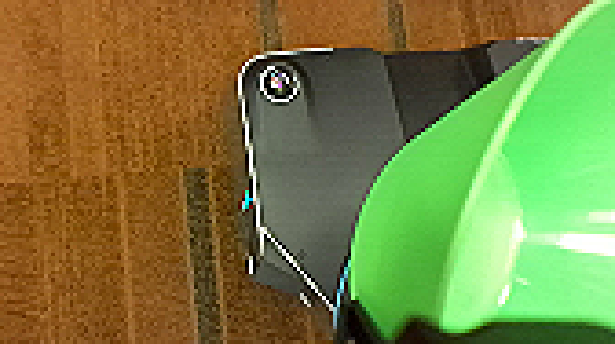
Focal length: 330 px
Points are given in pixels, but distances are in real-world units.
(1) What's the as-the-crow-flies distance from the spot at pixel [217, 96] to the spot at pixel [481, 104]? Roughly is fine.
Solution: 69 centimetres
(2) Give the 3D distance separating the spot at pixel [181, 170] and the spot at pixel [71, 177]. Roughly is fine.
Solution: 21 centimetres
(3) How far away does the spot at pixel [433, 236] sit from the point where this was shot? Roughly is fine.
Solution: 10 centimetres
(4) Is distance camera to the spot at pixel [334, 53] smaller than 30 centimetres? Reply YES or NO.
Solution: NO
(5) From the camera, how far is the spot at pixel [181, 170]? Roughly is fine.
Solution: 70 centimetres
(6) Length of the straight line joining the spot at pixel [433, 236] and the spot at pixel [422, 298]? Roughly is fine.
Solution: 2 centimetres
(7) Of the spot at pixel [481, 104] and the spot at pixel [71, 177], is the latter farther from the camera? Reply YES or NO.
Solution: YES
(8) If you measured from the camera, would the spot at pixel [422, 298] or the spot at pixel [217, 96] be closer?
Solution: The spot at pixel [422, 298]
